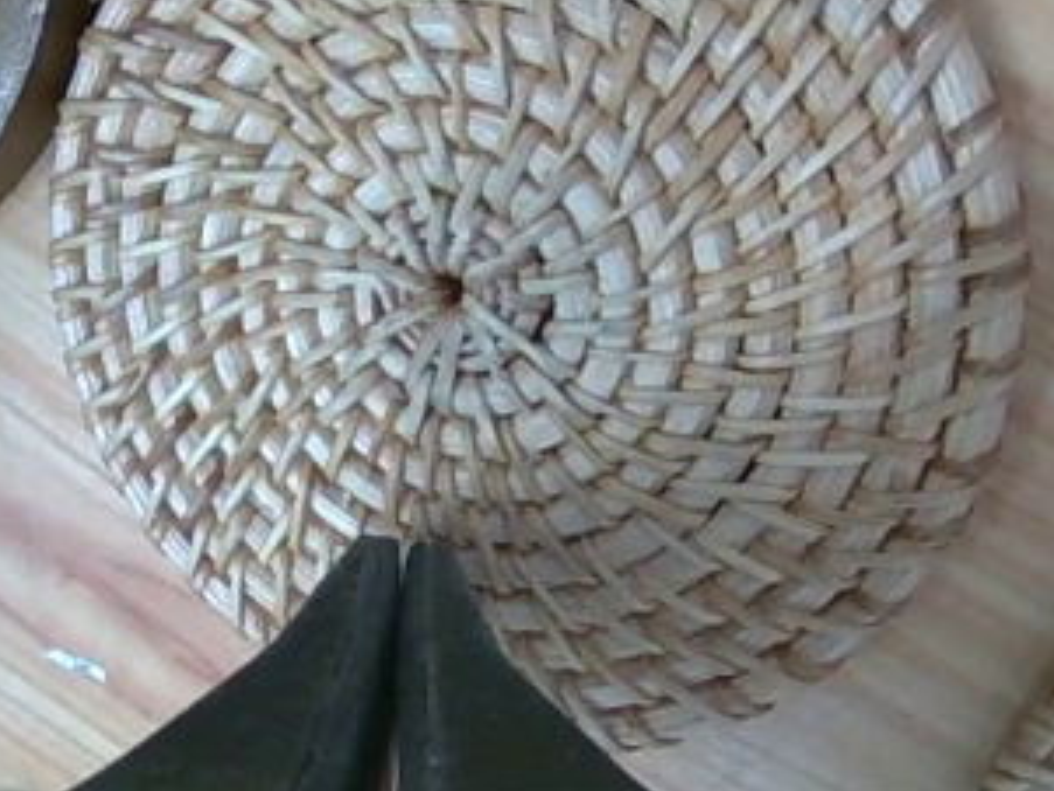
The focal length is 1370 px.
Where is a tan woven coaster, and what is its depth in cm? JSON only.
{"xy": [534, 180], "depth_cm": 13.6}
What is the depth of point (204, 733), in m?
0.091
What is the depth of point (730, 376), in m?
0.133
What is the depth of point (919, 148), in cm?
12.1
